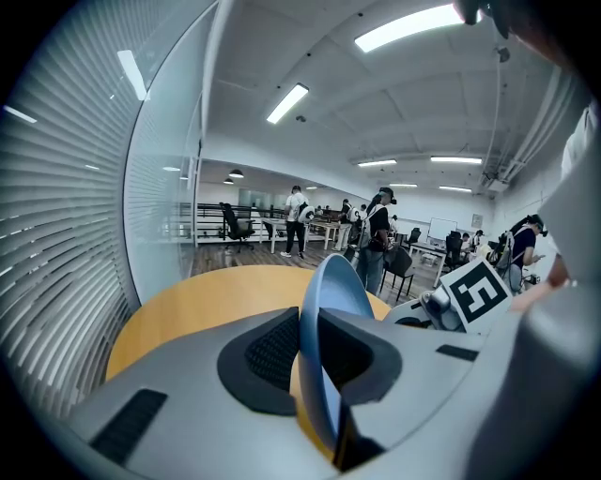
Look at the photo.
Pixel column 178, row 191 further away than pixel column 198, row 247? no
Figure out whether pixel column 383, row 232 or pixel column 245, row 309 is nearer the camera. pixel column 245, row 309
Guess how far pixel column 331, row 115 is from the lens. 2.88 meters
